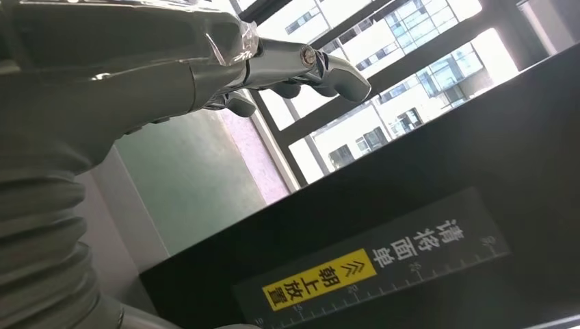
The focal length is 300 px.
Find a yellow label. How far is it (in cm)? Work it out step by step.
Position in the image: (347, 270)
Opposite edges: (314, 267), (324, 294)
Size in pixels = sqrt((324 - 314)^2 + (294 - 267)^2) = 29 px
Real size: about 2.3 cm
Distance = focal length * real size / size in pixels = 300 * 2.3 / 29 = 23.8 cm
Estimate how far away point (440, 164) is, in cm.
19.9
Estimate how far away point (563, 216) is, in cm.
17.9
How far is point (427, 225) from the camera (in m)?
0.207
